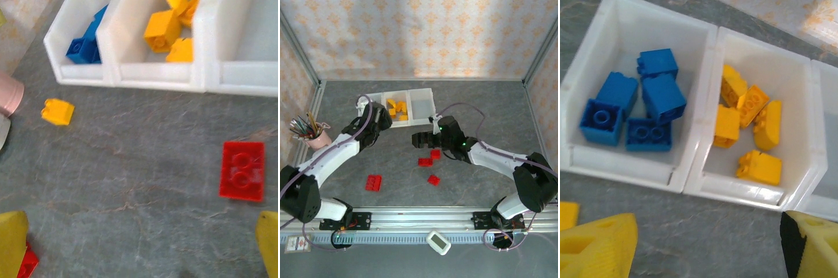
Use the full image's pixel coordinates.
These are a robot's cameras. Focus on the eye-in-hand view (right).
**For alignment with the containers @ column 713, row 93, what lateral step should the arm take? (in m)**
0.005 m right

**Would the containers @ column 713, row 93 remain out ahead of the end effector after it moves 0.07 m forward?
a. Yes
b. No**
a

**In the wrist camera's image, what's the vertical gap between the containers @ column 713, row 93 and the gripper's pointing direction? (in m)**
0.016 m up

